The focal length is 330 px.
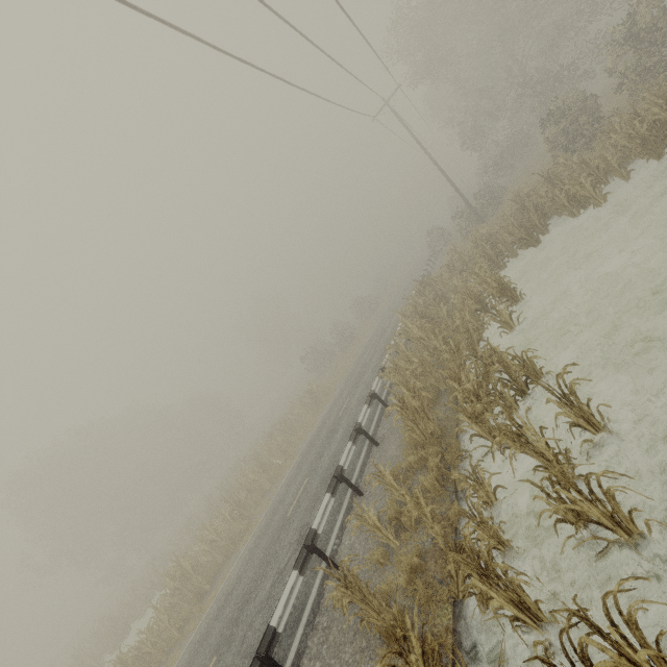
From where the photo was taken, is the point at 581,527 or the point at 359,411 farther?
the point at 359,411

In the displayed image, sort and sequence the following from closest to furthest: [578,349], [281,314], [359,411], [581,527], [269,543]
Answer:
1. [581,527]
2. [578,349]
3. [269,543]
4. [359,411]
5. [281,314]

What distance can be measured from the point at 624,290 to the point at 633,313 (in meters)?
1.12

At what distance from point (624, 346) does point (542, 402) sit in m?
1.90

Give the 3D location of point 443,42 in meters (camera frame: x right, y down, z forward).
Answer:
(8.24, -21.82, 24.98)

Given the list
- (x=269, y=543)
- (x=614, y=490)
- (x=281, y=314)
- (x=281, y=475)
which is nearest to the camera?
(x=614, y=490)

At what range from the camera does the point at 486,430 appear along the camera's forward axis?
6.57 metres

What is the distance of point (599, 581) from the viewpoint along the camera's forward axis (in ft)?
13.8

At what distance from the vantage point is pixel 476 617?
4.66 m

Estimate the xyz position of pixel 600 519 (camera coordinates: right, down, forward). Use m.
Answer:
(3.06, 2.13, 3.82)

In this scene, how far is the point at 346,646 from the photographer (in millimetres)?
5609

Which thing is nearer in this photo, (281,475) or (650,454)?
(650,454)

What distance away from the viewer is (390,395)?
13.6 meters

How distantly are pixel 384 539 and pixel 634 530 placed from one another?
399 cm

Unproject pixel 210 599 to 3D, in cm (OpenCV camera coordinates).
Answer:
(-450, 971, 1216)

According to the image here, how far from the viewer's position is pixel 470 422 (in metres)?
6.43

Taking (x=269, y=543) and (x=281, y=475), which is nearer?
(x=269, y=543)

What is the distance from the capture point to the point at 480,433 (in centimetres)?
640

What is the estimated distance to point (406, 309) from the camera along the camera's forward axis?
52.4ft
